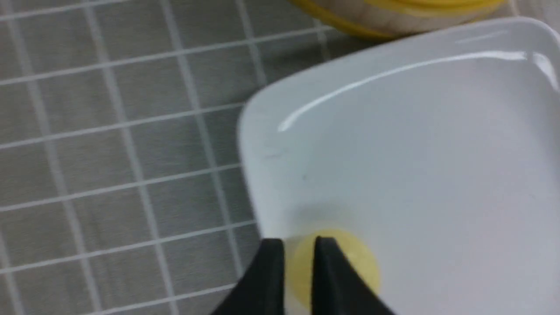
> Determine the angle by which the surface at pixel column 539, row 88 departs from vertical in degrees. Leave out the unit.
56
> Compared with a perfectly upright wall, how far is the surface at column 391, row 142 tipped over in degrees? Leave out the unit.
89
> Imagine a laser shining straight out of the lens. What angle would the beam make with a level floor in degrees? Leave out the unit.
84
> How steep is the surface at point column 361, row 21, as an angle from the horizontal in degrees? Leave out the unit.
90
